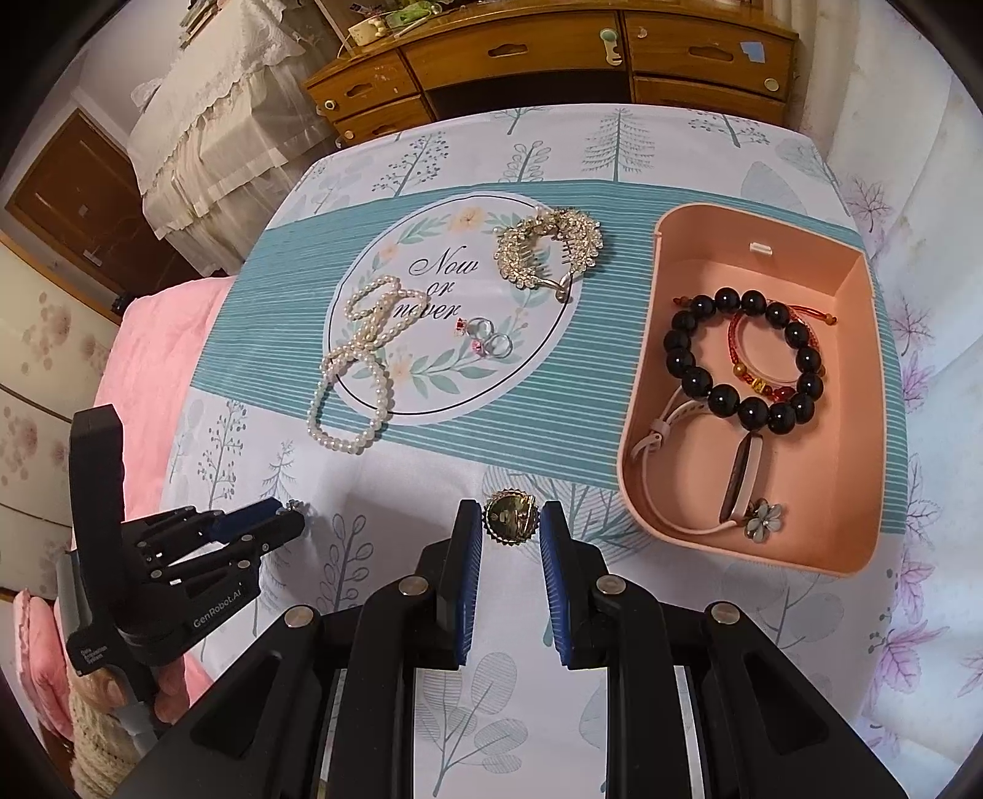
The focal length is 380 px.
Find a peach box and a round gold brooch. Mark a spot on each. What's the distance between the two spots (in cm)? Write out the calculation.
Peach box: pixel (824, 470), depth ≈ 14.8 cm
Round gold brooch: pixel (510, 511), depth ≈ 12.6 cm
Offset across the image ≈ 16.9 cm
Depth offset = 14.8 - 12.6 = 2.2 cm
Total distance = sqrt(offset across the image^2 + depth offset^2) = sqrt(16.9^2 + 2.2^2) = 17.0 cm
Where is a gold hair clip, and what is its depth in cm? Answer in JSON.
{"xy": [568, 225], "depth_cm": 22.4}
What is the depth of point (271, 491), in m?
0.245
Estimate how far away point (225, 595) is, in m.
0.121
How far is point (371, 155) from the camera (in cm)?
36.8
